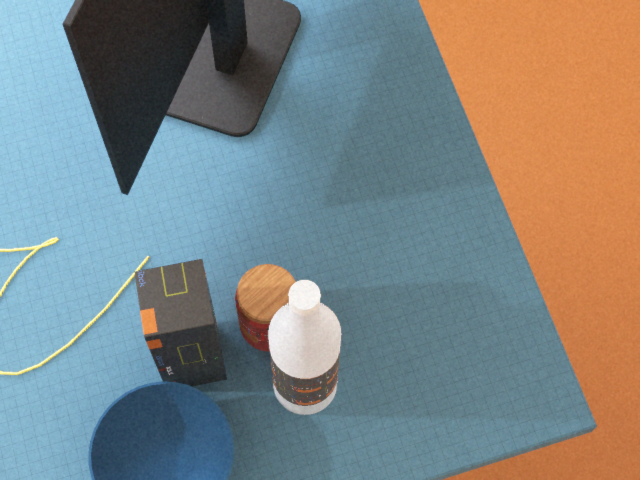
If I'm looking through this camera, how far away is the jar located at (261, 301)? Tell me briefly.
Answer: Estimated at 1.26 meters.
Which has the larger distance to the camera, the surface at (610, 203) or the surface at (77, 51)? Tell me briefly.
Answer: My answer is the surface at (610, 203).
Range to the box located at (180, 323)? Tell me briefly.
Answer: Maybe 1.15 meters.
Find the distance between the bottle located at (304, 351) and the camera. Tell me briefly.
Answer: It's roughly 1.14 meters from the lens.
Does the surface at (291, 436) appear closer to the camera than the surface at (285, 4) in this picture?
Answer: yes
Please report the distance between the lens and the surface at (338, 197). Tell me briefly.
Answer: The surface at (338, 197) sits about 1.44 meters away.
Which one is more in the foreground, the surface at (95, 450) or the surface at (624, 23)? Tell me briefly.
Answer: The closer one is the surface at (95, 450).
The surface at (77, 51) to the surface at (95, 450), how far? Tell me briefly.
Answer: Looks like 0.47 meters.
